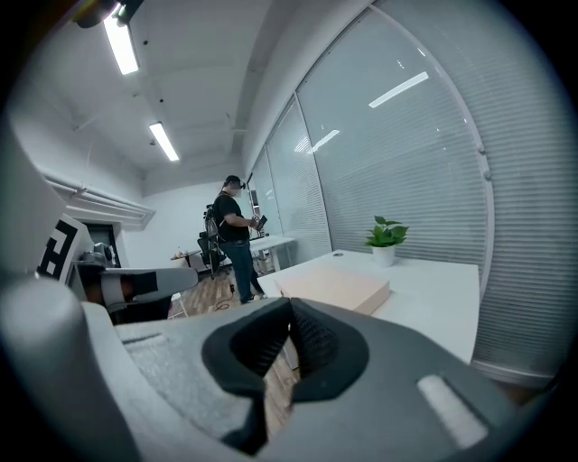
The board near 334,285 lies at roughly 0.4 meters from the camera.
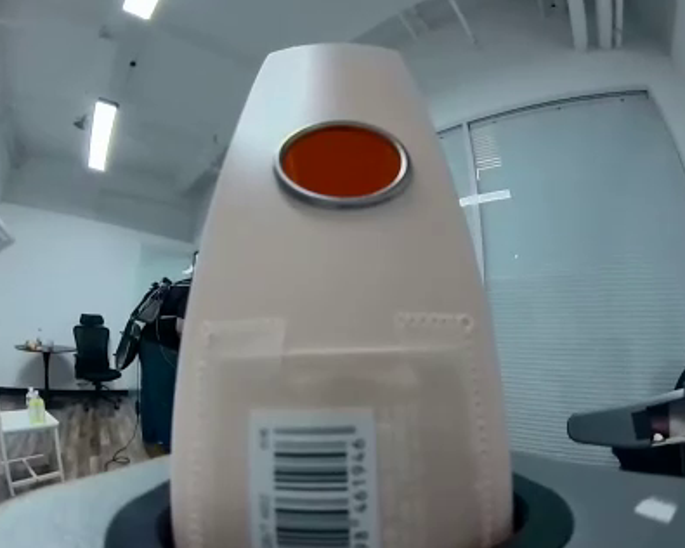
Pixel 167,141 lies at roughly 3.2 meters from the camera.
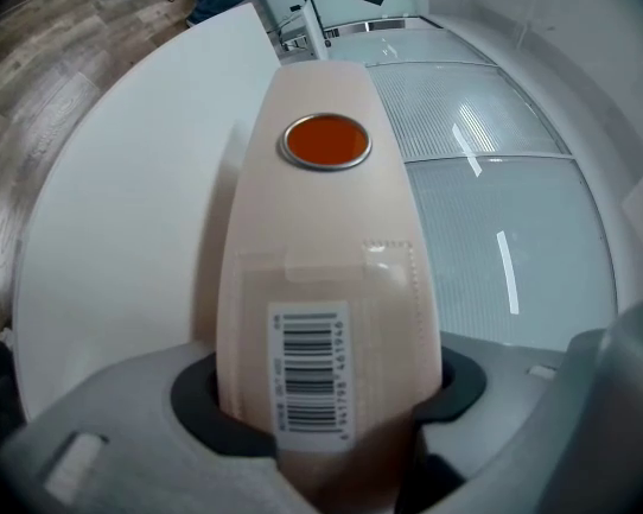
Pixel 449,158 lies at roughly 0.7 meters from the camera.
